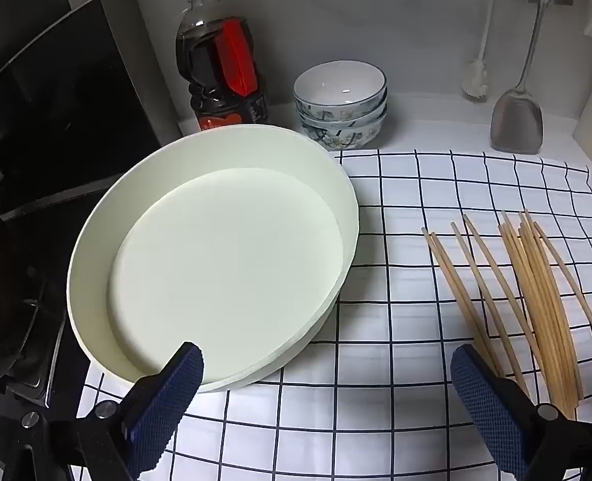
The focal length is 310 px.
Question: For pixel [267, 134] and pixel [123, 330], whose distance to the camera is larger?
[A] pixel [267, 134]
[B] pixel [123, 330]
Answer: A

Question: Work out how far the cream tray near [90, 255] is from the camera's viewpoint.
[A] 52.6 centimeters
[B] 8.6 centimeters
[C] 15.7 centimeters
[D] 28.8 centimeters
Answer: D

Question: What's the camera's distance to pixel [534, 338]?
[A] 181.7 centimeters
[B] 89.8 centimeters
[C] 21.9 centimeters
[D] 44.4 centimeters
Answer: C

Question: The dark bottle near [219, 68] or pixel [446, 431], farther from camera?
[A] pixel [446, 431]
[B] the dark bottle near [219, 68]
Answer: B

Question: Work out how far pixel [344, 392] is from the camera's viewpoint.
[A] 44.8 centimeters
[B] 86.8 centimeters
[C] 23.1 centimeters
[D] 168.5 centimeters
Answer: C

